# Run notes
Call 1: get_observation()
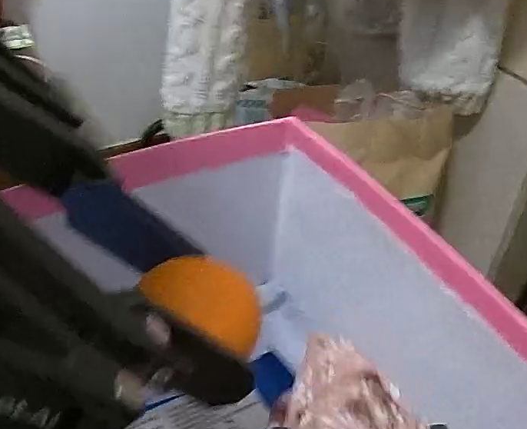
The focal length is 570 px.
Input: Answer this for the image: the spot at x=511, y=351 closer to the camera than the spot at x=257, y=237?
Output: Yep
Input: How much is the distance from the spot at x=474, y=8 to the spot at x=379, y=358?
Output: About 33.0 inches
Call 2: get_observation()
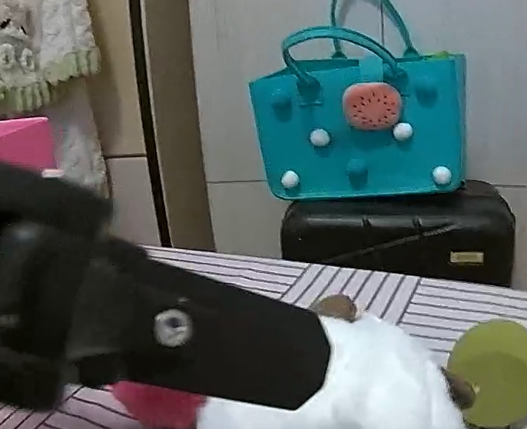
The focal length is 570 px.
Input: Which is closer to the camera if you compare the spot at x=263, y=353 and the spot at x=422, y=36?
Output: The spot at x=263, y=353
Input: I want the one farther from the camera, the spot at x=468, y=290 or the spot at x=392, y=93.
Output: The spot at x=392, y=93
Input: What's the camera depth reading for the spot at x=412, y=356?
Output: About 6.0 inches
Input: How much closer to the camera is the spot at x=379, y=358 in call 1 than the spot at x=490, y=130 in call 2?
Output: 27.8 inches
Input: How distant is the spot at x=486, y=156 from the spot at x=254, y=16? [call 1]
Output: About 21.2 inches
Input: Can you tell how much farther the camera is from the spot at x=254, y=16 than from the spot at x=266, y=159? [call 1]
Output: About 22.6 inches
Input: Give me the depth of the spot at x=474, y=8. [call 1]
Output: About 34.7 inches
